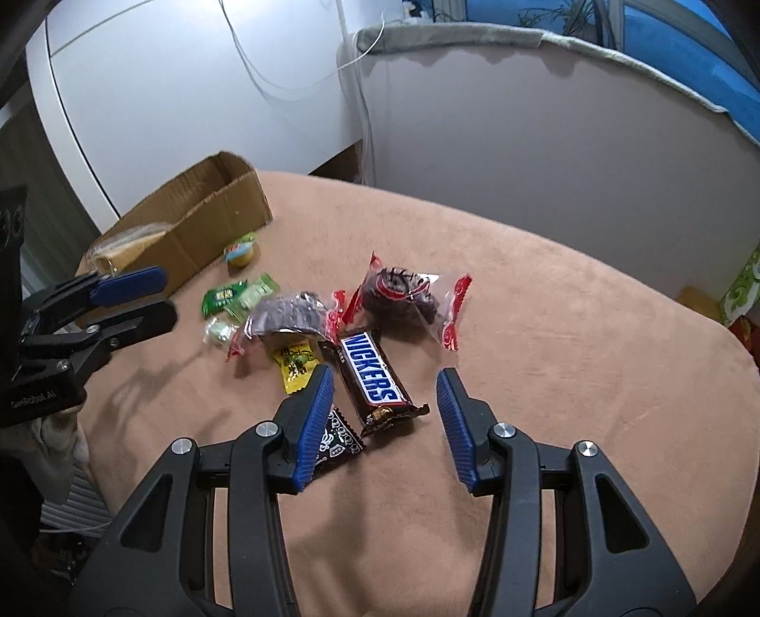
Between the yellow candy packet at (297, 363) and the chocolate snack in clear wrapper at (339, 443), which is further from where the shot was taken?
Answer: yellow candy packet
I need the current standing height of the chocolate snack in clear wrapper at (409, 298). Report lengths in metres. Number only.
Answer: 0.033
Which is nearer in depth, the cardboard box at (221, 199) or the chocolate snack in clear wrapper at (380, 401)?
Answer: chocolate snack in clear wrapper
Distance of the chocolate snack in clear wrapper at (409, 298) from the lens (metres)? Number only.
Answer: 0.169
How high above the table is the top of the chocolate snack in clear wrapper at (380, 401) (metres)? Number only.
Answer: 0.019
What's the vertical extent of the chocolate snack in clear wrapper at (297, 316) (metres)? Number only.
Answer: 0.028
